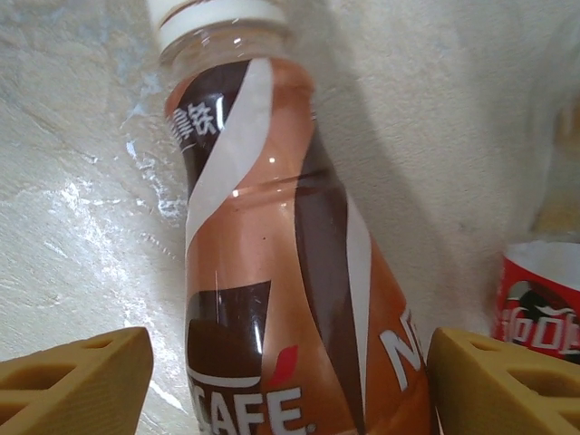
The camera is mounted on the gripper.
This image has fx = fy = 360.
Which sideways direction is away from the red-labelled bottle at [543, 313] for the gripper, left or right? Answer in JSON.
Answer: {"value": "left"}
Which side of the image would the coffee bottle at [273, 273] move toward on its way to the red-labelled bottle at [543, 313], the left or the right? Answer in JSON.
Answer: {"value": "right"}
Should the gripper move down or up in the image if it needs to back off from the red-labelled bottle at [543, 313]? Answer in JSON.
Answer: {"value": "down"}
